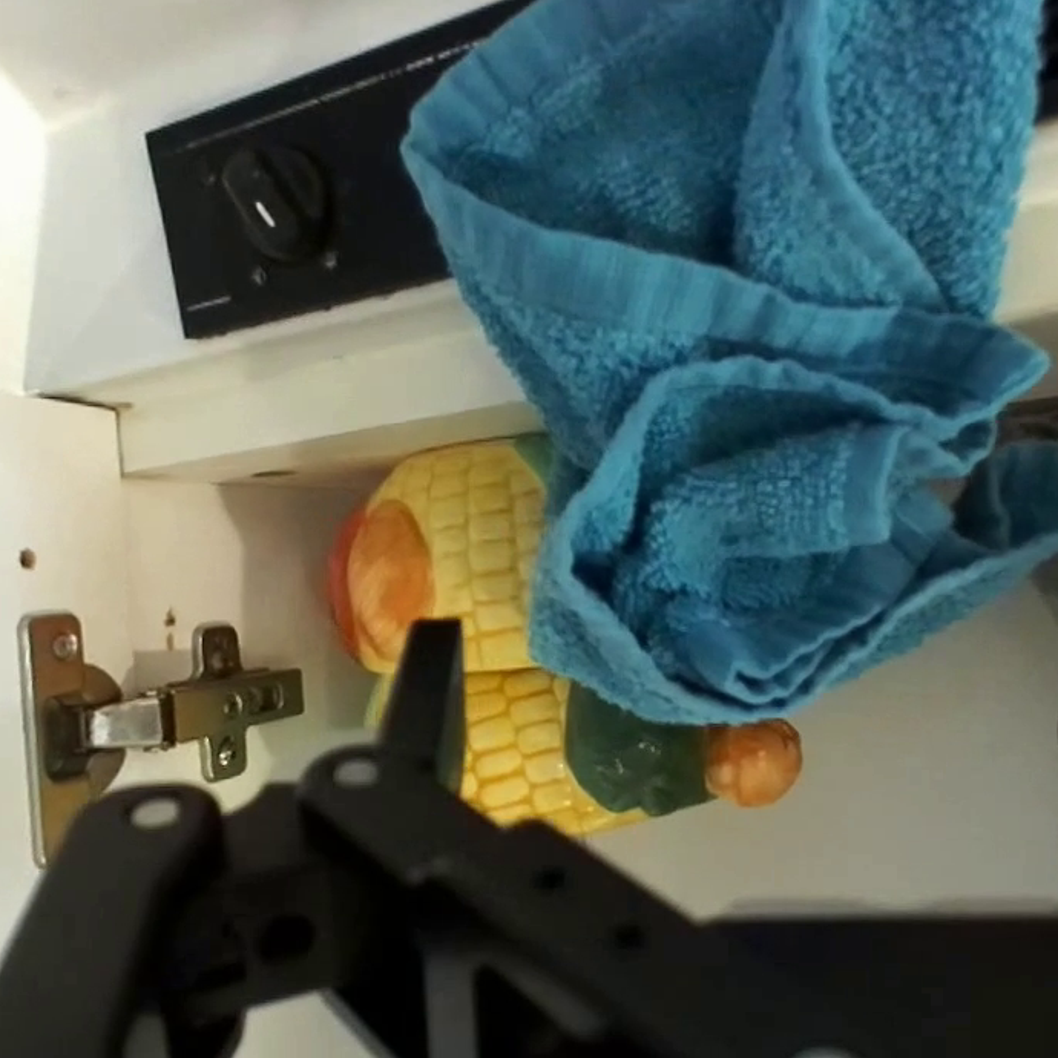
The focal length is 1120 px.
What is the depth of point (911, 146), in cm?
19.1
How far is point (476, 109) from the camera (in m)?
0.219
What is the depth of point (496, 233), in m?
0.204
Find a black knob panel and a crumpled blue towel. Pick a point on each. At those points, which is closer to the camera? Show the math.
Black knob panel: pixel (295, 203), depth ≈ 25.4 cm
Crumpled blue towel: pixel (707, 327), depth ≈ 20.4 cm
Depths: 20.4 < 25.4
Answer: crumpled blue towel
